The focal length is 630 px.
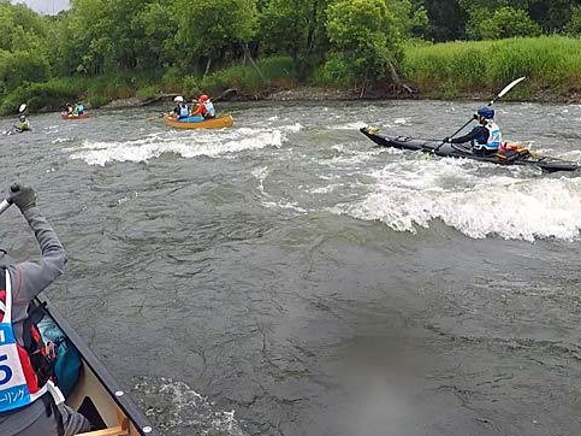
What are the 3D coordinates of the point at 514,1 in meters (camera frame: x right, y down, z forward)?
(13.06, -12.62, 36.97)

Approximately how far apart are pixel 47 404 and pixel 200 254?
5.40 meters

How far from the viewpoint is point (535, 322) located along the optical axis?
261 inches

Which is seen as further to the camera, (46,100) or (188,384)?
(46,100)

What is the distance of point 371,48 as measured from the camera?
91.1ft

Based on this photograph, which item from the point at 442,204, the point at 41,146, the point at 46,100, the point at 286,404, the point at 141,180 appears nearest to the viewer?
the point at 286,404

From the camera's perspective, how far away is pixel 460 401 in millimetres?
5464

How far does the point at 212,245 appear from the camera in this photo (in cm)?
938

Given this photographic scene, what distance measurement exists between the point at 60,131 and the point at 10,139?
6.17 ft

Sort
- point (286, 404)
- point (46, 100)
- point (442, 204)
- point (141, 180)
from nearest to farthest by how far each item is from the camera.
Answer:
point (286, 404) < point (442, 204) < point (141, 180) < point (46, 100)

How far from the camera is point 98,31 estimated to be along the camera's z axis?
42.6m

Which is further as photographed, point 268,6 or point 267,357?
point 268,6

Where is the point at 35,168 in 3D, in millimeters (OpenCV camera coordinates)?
(-6713, -1314, 16499)

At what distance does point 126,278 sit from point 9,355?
5.06 metres

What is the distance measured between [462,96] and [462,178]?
47.3 ft

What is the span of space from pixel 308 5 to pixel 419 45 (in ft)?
20.1

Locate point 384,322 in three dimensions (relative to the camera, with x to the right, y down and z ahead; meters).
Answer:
(1.01, 1.12, 6.84)

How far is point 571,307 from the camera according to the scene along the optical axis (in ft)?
22.6

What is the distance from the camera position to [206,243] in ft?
31.0

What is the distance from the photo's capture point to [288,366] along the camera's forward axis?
609 cm

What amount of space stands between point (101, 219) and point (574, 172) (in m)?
8.73

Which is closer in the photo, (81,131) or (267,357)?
(267,357)

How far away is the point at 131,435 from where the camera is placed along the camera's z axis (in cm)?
410
